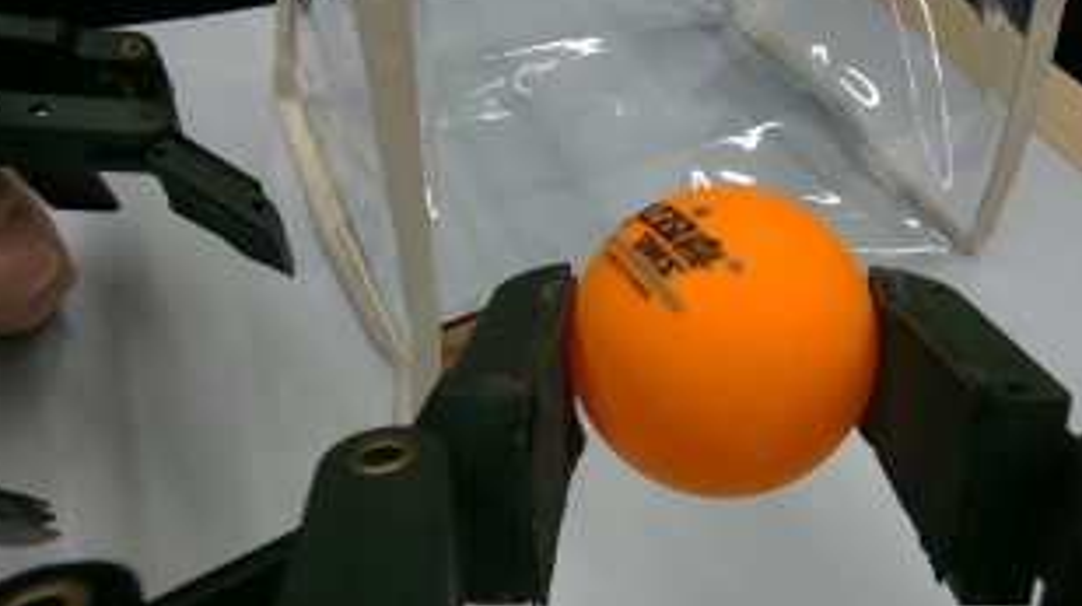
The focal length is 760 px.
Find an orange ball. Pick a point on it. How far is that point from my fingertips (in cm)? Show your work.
Where the fingertips would meet: at (717, 327), depth ≈ 11.2 cm
Orange ball: at (723, 338), depth ≈ 6.9 cm
Forward = object depth - fingertip depth = 6.9 - 11.2 = -4.3 cm
Right of the fingertips ≈ -0.3 cm
Down from the fingertips ≈ -0.2 cm
Distance = √(forward² + right² + down²) = √((-4.3)² + (-0.3)² + (-0.2)²) = 4.3 cm
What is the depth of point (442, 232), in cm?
31.0
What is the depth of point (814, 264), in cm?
7.4
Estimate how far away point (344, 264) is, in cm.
28.6
